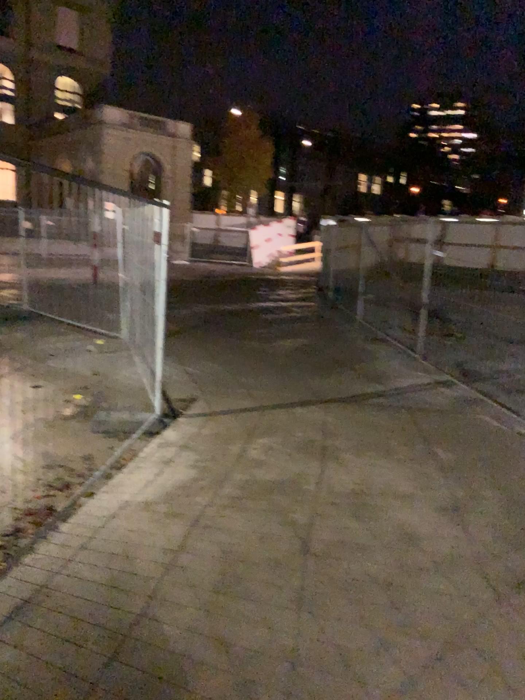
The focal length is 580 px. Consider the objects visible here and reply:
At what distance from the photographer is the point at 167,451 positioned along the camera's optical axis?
409 cm

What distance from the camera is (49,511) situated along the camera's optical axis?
3084 mm

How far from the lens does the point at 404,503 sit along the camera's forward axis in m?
3.46

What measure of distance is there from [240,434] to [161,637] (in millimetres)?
2558

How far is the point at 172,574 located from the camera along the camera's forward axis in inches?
97.9

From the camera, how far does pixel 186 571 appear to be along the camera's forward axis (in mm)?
2520

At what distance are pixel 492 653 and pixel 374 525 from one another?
103 cm

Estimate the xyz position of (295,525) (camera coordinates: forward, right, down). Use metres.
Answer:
(3.06, 0.18, 0.96)

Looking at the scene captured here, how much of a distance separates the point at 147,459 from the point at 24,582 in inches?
62.1

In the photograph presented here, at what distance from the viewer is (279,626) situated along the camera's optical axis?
7.25 ft

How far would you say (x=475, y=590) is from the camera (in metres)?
2.56

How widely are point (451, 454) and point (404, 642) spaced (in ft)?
8.14

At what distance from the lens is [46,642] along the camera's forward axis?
1.99m

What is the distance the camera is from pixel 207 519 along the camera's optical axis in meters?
3.05

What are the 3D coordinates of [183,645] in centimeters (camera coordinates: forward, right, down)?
(205, -27, 106)

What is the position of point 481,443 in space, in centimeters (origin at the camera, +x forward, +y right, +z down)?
(482, 182, 83)
